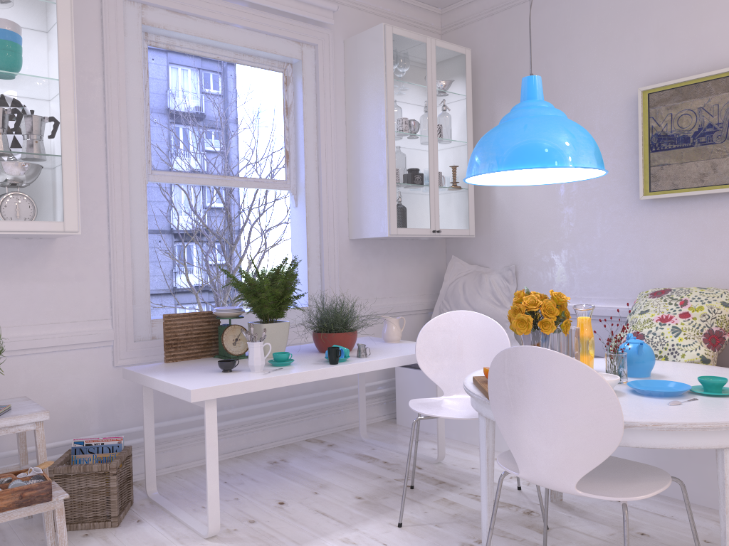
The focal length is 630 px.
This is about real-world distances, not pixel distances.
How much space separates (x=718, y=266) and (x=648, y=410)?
6.05 ft

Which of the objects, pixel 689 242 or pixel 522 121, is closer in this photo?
pixel 522 121

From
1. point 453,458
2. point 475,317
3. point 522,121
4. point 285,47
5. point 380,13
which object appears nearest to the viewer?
point 522,121

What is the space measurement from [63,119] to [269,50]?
1.52 m

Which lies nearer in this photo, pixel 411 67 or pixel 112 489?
pixel 112 489

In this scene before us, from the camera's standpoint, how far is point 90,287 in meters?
3.12

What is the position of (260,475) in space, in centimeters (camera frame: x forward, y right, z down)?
(323, -53, 104)

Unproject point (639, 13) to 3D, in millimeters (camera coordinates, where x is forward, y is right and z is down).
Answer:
(3604, 1571, -1486)

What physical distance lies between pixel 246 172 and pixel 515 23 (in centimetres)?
208

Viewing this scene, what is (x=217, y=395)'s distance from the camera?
96.8 inches

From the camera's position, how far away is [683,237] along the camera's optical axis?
346 cm

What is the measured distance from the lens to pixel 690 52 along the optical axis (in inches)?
134

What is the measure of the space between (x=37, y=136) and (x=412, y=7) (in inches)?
113

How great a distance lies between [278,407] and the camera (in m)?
3.83

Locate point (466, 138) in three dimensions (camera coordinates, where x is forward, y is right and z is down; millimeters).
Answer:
(4351, 704, -925)

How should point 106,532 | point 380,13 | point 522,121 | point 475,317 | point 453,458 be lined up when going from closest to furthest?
point 522,121 → point 106,532 → point 475,317 → point 453,458 → point 380,13

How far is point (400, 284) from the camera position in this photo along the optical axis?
14.7ft

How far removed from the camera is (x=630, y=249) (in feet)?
12.1

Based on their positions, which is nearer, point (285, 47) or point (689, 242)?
point (689, 242)

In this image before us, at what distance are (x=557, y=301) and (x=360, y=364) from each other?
101 cm

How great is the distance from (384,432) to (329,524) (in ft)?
4.58

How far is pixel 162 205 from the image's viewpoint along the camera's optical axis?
6808mm

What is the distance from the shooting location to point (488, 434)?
2.15 metres
